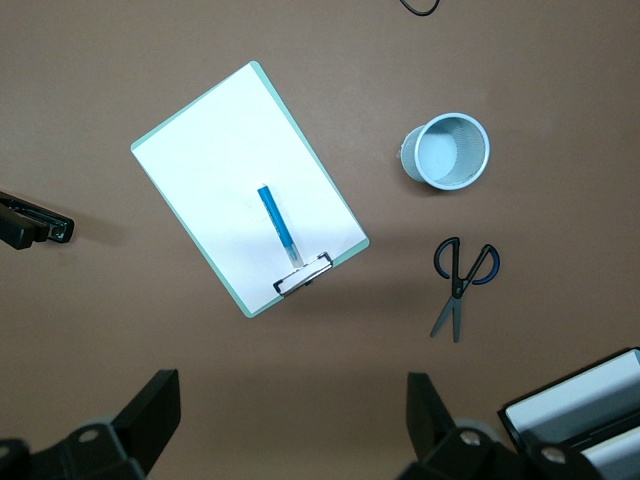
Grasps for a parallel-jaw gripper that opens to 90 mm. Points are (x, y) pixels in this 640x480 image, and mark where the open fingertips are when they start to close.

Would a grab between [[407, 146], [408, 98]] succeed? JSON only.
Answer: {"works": false, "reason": "finger_hits_object"}

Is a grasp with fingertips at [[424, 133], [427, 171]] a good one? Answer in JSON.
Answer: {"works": false, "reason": "too_narrow"}

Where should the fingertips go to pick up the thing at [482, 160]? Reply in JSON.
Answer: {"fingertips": [[416, 191], [429, 164]]}

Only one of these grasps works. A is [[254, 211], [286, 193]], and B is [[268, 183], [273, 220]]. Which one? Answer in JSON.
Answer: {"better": "A", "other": "finger_hits_object"}

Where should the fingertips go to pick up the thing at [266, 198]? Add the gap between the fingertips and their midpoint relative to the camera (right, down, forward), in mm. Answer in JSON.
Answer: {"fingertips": [[267, 225], [290, 215]], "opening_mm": 36, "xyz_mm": [-64, -32, 568]}

